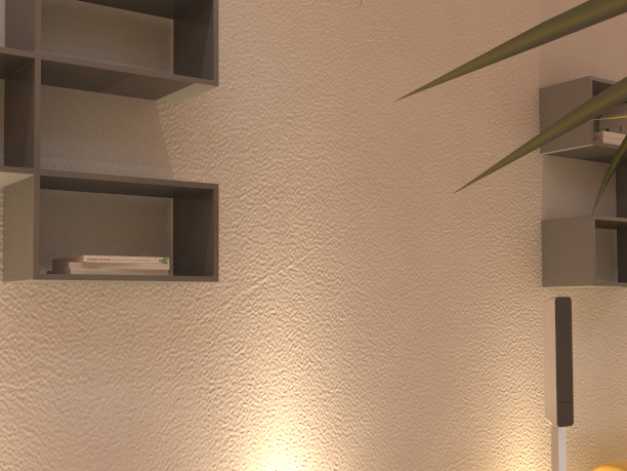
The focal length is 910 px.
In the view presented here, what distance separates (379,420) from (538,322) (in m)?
0.85

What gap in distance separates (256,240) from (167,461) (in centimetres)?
71

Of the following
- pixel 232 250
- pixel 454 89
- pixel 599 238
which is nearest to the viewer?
pixel 232 250

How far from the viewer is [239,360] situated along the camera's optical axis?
2.76 meters

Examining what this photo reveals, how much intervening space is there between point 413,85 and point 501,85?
45 cm

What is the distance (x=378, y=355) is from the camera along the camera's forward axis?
10.0 feet

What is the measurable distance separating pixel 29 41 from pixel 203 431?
46.5 inches

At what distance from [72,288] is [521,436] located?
6.00 feet

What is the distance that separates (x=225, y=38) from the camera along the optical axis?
281 centimetres

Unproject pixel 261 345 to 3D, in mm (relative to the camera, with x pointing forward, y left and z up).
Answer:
(2803, 159, -338)

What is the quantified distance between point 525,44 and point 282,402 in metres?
2.23

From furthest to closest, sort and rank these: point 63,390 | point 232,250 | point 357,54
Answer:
1. point 357,54
2. point 232,250
3. point 63,390

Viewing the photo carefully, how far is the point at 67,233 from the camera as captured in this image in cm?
249

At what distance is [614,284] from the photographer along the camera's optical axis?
3390 millimetres

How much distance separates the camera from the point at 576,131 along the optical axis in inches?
135

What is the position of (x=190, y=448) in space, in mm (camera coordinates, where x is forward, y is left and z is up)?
(2645, 358, -620)

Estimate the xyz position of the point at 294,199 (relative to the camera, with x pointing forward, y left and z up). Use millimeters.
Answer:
(2907, 59, 114)

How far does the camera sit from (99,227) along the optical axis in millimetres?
2542

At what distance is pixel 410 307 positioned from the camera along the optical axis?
3.15 m

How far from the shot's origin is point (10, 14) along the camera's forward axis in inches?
94.4

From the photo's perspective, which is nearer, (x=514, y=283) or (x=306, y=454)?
(x=306, y=454)

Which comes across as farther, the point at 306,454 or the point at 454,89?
the point at 454,89
